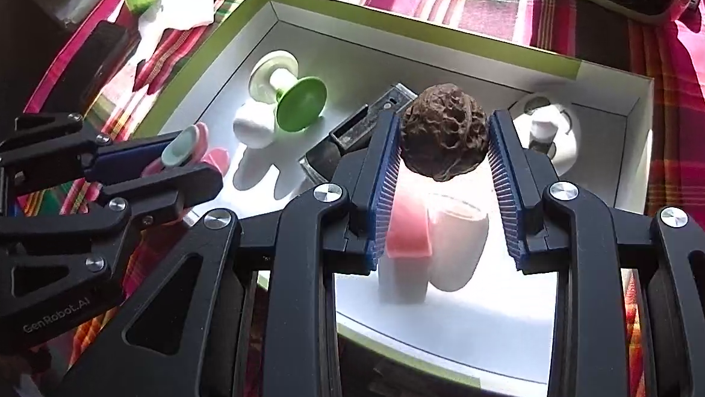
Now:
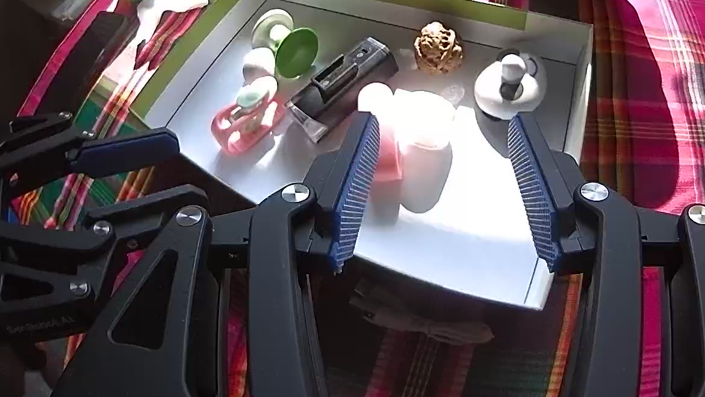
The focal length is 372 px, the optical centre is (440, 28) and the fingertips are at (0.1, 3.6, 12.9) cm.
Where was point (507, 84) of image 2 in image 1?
[538, 143]
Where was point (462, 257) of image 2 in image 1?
[493, 339]
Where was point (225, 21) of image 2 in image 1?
[231, 47]
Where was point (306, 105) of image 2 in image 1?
[323, 165]
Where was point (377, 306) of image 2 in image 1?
[398, 391]
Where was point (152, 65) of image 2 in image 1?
[152, 88]
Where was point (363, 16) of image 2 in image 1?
[386, 51]
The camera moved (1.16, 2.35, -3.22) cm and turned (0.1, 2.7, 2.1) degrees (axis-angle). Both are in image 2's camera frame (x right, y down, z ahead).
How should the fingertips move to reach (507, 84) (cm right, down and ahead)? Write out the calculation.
In image 1: (538, 143)
Lens distortion: too large to triangulate
Depth ≈ 18.7 cm
Right of the camera = (x - centre x) · depth / focal length = (507 - 440) · 18.7 / 372 = 3.4 cm
Down from the camera = (y - centre y) · depth / focal length = (84 - 28) · 18.7 / 372 = 2.8 cm
From the fingertips = (right, down, depth) - fingertips = (3.4, 2.8, 18.7) - (0.1, 3.6, 12.9) = (3.3, -0.8, 5.8) cm
Between the fingers? no
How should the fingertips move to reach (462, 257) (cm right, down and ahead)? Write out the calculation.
In image 1: (493, 339)
Lens distortion: too large to triangulate
Depth ≈ 14.4 cm
Right of the camera ≈ 1.0 cm
Down from the camera ≈ 10.3 cm
From the fingertips = (right, down, depth) - fingertips = (1.0, 10.3, 14.4) - (0.1, 3.6, 12.9) = (0.9, 6.7, 1.5) cm
Between the fingers? no
